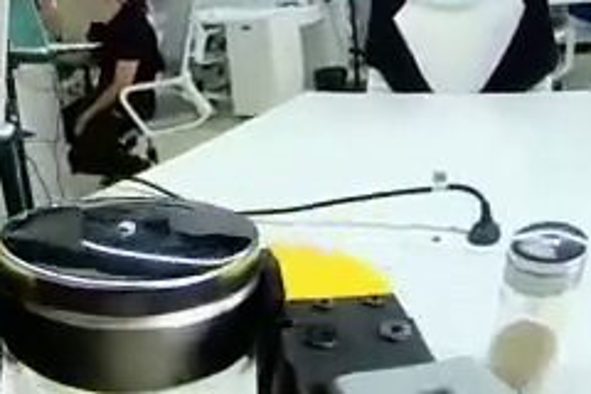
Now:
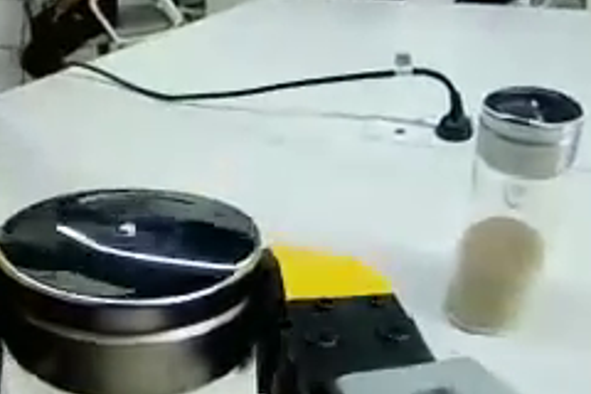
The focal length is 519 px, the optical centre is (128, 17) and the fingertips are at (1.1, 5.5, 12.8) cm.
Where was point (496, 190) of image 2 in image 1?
[519, 303]
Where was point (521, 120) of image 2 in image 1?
[540, 259]
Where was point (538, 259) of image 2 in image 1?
[554, 353]
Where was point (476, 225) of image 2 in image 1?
[503, 329]
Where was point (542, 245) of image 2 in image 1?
[558, 341]
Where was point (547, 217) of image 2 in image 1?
[562, 318]
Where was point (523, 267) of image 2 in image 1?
[542, 361]
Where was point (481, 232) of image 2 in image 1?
[507, 335]
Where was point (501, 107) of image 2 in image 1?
[523, 249]
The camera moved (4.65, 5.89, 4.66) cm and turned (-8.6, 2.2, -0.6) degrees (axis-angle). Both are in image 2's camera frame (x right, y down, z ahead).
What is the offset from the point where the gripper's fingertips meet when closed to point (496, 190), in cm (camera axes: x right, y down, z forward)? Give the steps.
Same point in image 1: (519, 303)
Lens distortion: too large to triangulate
Estimated depth ≈ 18.1 cm
Right of the camera ≈ 16.6 cm
Down from the camera ≈ 7.8 cm
From the fingertips = (right, down, depth) - fingertips = (16.6, 7.8, 18.1) - (1.1, 5.5, 12.8) = (15.5, 2.3, 5.3) cm
Is that point where the fingertips would close? no
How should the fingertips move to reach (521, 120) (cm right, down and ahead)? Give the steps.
Same point in image 1: (540, 259)
Lens distortion: too large to triangulate
Estimated depth ≈ 17.4 cm
Right of the camera ≈ 17.0 cm
Down from the camera ≈ 4.5 cm
From the fingertips = (right, down, depth) - fingertips = (17.0, 4.5, 17.4) - (1.1, 5.5, 12.8) = (15.9, -1.0, 4.6) cm
Is that point where the fingertips would close? no
